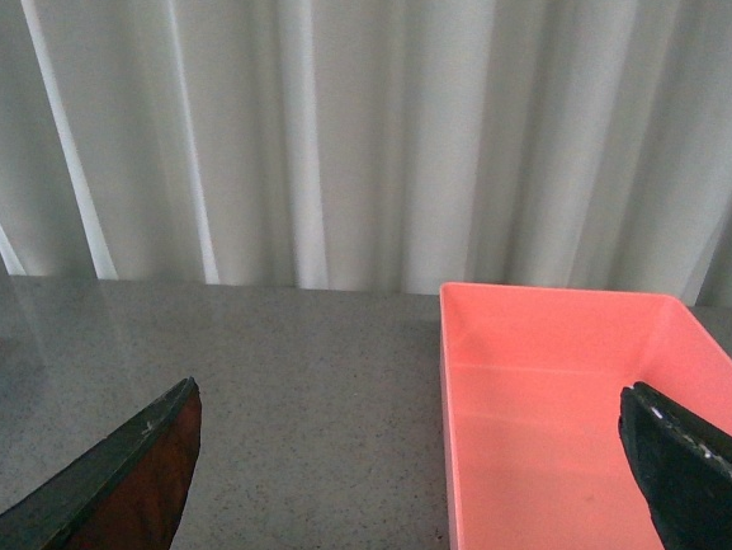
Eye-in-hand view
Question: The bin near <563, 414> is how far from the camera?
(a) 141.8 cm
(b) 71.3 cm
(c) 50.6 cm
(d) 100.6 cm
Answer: (c) 50.6 cm

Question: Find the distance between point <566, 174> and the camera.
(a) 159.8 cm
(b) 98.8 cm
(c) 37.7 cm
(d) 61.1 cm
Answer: (d) 61.1 cm

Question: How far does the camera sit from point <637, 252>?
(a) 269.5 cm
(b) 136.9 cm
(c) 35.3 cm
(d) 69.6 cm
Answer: (d) 69.6 cm

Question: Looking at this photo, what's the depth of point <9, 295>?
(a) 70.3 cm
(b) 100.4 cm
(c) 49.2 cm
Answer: (a) 70.3 cm

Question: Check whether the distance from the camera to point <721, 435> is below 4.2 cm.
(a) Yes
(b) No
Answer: (b) No

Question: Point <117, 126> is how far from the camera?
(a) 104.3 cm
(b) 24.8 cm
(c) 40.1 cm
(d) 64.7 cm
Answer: (d) 64.7 cm

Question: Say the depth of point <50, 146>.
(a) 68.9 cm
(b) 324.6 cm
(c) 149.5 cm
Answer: (a) 68.9 cm

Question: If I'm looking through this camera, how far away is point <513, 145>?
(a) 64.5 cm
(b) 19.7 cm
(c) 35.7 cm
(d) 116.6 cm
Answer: (a) 64.5 cm

